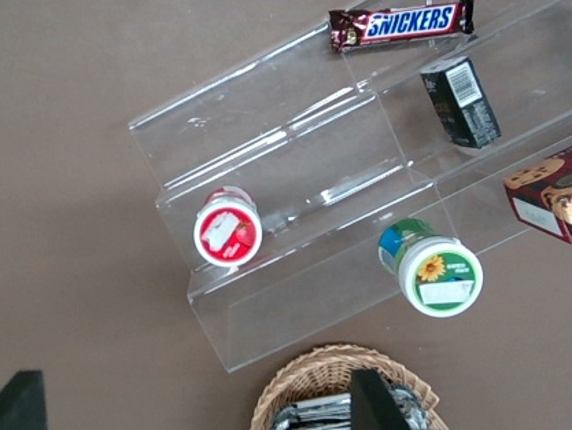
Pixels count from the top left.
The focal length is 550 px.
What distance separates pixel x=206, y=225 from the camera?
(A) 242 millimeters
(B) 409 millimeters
(B) 409 millimeters
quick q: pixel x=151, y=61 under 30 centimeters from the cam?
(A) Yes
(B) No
(B) No
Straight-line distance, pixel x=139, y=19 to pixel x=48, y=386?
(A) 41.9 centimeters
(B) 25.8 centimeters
(A) 41.9 centimeters
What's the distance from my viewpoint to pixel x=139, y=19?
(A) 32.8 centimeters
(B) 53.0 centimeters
(B) 53.0 centimeters
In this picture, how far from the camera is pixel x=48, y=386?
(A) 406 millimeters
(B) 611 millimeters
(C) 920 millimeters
(B) 611 millimeters
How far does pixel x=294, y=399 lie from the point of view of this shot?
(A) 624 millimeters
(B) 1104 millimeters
(A) 624 millimeters
